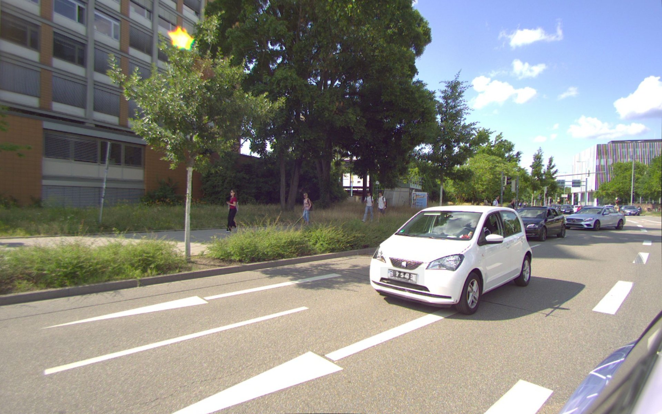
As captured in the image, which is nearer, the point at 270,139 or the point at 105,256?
the point at 105,256

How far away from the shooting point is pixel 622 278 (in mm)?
6997

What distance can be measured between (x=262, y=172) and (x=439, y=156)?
65.2 feet

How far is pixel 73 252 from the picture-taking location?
6050mm

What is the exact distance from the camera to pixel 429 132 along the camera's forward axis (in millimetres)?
14851

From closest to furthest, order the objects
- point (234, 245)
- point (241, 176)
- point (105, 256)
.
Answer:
1. point (105, 256)
2. point (234, 245)
3. point (241, 176)

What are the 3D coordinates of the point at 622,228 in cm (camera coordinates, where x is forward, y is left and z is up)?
(2083, -1800, -151)

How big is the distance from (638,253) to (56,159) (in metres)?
26.0

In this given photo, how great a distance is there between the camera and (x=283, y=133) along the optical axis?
16750 millimetres

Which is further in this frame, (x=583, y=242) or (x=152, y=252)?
(x=583, y=242)

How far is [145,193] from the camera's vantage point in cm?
2314

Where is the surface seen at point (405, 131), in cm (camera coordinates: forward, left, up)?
(1936, -449, 386)

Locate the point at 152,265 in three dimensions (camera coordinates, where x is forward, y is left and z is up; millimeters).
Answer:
(6555, 3339, -1140)

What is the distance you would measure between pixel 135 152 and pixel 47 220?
12344 mm

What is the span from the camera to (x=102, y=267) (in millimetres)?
6286

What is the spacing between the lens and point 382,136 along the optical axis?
19.8 metres

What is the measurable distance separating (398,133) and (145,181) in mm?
17002

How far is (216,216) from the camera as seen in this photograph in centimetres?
1693

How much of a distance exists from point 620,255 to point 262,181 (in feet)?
83.6

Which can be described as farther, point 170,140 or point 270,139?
point 270,139

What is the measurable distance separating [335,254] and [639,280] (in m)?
6.61

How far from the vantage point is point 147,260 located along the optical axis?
267 inches

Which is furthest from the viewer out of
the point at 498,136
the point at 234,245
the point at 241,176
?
the point at 498,136
